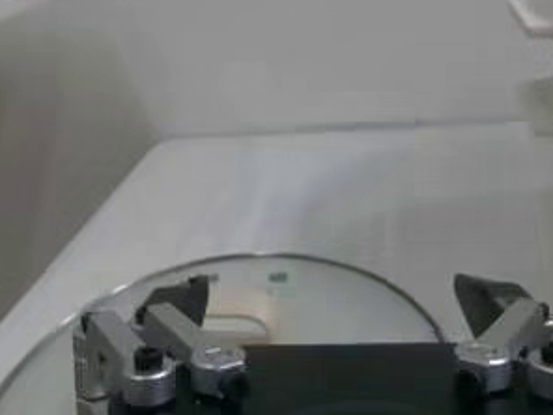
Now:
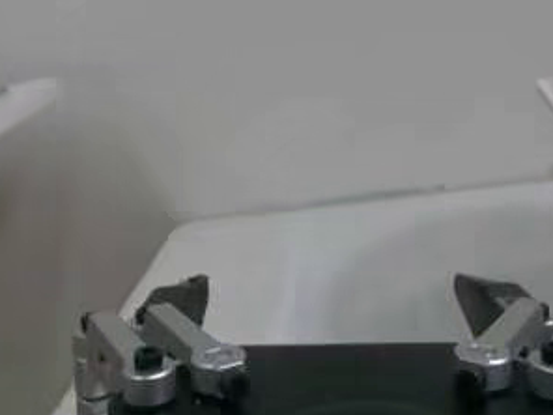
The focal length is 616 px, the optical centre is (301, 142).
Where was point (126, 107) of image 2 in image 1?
[114, 20]
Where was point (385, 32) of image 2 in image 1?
out of view
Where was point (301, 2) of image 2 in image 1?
out of view
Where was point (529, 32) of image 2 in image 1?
out of view
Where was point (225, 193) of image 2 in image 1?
[207, 113]
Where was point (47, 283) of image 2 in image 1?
[29, 192]
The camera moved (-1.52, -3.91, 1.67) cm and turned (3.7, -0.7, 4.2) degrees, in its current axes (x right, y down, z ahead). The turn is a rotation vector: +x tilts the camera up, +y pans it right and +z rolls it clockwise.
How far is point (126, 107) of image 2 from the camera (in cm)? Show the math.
Match in image 1: (114, 20)
Lens distortion: small
With the camera's turn undone = (114, 20) rotated by (-3.7, 0.7, -4.2) degrees = (117, 75)
Parallax in y = 75 - 107 = -32 px
Pixels from centre = 75 - 142 = -67 px
Depth = (focal length * move down - pixels from centre * move ahead) / parallax = (616 * (-3.91) - (-67) * 1.67) / (-32) = (-2408.56 - (-111.89)) / (-32) = -2296.67 / (-32) = 71.8 cm
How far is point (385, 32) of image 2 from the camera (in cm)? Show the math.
Match in image 1: out of view, so can't triangulate
Depth by eye: about 65.2 cm
